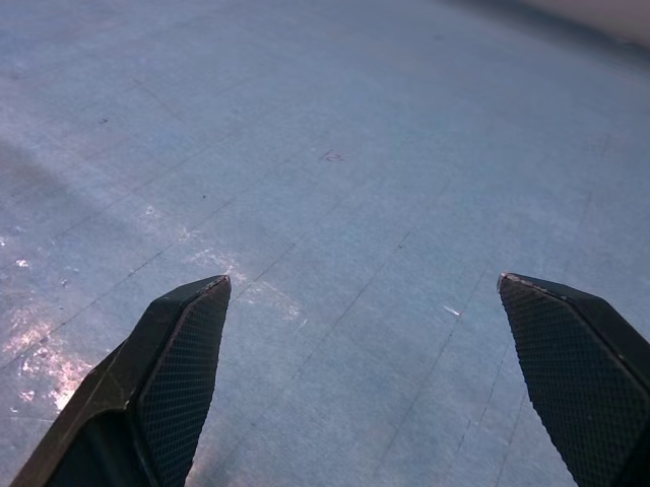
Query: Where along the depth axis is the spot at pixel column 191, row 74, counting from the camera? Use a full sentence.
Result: The distance between the lens and the spot at pixel column 191, row 74 is 26.5 cm.
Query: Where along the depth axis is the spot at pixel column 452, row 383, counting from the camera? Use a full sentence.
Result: The distance between the lens and the spot at pixel column 452, row 383 is 15.0 cm.
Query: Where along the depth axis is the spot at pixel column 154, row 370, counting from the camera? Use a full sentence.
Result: The distance between the lens and the spot at pixel column 154, row 370 is 6.5 cm.
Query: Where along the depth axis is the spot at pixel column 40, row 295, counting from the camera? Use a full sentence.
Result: The distance between the lens and the spot at pixel column 40, row 295 is 14.8 cm.
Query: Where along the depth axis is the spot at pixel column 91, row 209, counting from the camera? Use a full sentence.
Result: The distance between the lens and the spot at pixel column 91, row 209 is 17.8 cm.
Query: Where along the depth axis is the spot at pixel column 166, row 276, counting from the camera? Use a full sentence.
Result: The distance between the lens and the spot at pixel column 166, row 276 is 16.0 cm.
